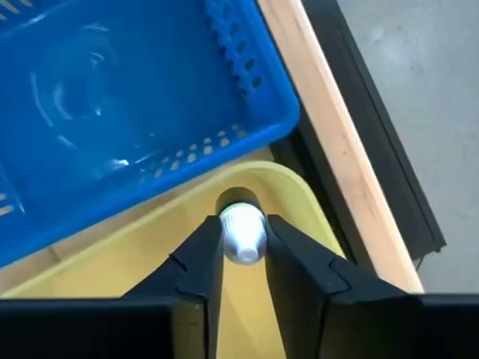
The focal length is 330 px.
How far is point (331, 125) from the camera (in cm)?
16.0
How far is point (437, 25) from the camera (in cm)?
90.8
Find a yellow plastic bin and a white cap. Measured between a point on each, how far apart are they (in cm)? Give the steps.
Yellow plastic bin: pixel (102, 270), depth ≈ 17.2 cm
White cap: pixel (243, 234), depth ≈ 10.0 cm
Difference in the image plane ≈ 7.6 cm
Depth difference = 17.2 − 10.0 = 7.2 cm
Total distance = √(difference in the image plane² + depth difference²) = √(7.6² + 7.2²) = 10.5 cm
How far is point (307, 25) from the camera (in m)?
0.155
